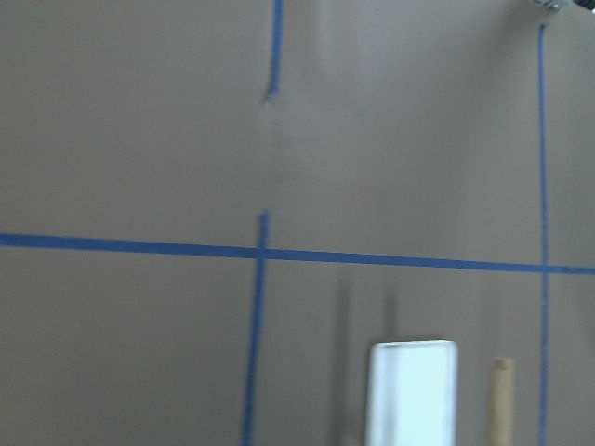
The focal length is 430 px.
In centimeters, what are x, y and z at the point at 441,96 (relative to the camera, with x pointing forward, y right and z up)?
(52.6, 17.4, 15.8)

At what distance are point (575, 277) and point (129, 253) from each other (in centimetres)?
58.4

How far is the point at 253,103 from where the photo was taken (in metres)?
0.421

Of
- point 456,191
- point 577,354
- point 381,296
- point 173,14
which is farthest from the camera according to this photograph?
point 577,354

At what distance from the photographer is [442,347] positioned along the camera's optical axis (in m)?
0.493

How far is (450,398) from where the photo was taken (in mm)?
493

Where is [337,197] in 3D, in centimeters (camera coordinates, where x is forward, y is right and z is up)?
(45.3, 4.2, 3.0)

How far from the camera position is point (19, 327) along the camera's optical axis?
0.326 meters

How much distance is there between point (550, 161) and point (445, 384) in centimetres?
34.6

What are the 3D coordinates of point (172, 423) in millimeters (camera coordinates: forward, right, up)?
(366, -106, -168)

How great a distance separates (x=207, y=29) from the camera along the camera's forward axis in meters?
0.408

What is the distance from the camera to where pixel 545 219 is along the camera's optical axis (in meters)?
0.588

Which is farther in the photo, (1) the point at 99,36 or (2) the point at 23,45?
(1) the point at 99,36

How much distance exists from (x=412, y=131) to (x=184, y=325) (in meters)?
0.329

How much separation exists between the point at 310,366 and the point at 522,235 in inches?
13.41

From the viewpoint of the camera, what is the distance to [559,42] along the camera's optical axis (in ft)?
2.078

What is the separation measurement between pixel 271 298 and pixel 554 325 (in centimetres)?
41.0

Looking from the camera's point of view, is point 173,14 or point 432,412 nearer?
point 173,14

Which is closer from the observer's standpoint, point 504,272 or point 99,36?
point 99,36

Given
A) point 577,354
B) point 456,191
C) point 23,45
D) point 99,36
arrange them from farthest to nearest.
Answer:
point 577,354
point 456,191
point 99,36
point 23,45

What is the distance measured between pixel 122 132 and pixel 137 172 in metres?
0.036

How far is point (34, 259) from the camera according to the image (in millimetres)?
333

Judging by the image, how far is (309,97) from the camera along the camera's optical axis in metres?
0.448
